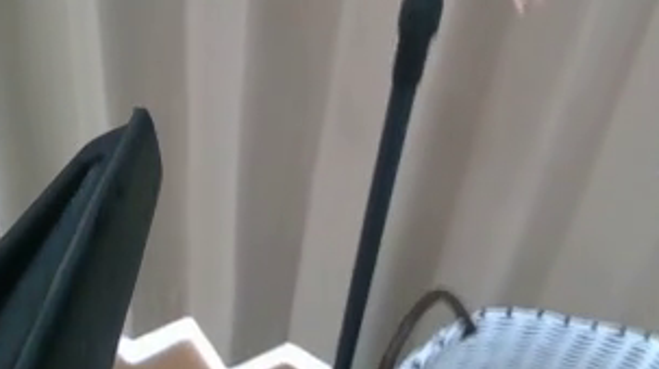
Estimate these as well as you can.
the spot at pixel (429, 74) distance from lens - 843 mm.
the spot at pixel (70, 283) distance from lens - 140 mm.
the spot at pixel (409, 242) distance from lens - 1026 mm.
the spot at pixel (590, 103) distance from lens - 862 mm.
